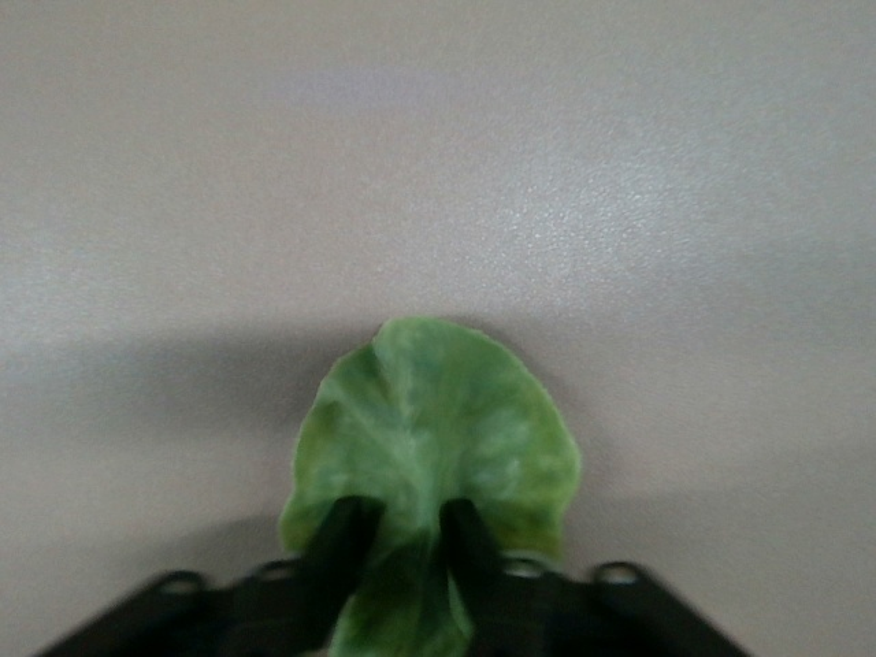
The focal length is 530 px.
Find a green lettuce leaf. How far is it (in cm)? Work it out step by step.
Location: (430, 416)
Endpoints: (294, 465), (560, 531)
Size in pixels = √((560 − 294)² + (531 − 465)²) = 274 px
Physical size ≈ 6.8 cm
Depth = focal length × physical size / size in pixels = 530 × 6.8 / 274 = 13.2 cm
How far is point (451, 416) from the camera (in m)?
0.13
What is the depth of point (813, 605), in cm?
14.6
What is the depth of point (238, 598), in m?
0.11
